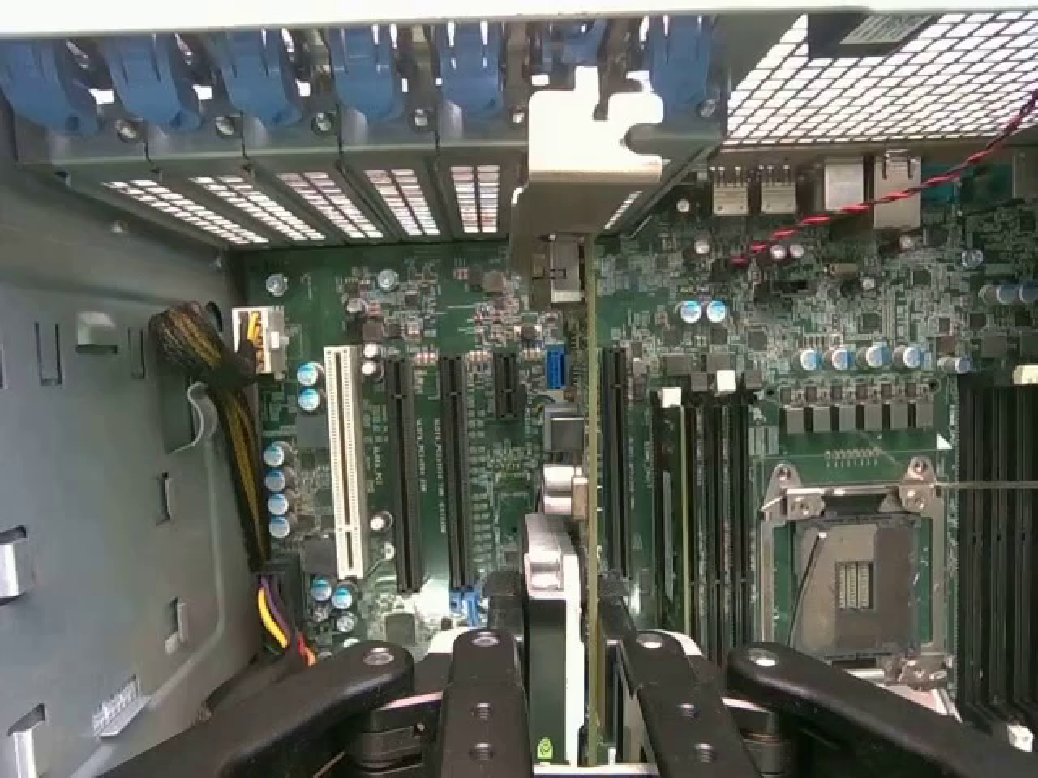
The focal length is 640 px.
estimated depth of the motherboard: 24.3 centimetres
the gpu depth value: 14.2 centimetres
object width the CPU socket: 7.7 centimetres
the CPU socket depth estimate: 25.5 centimetres
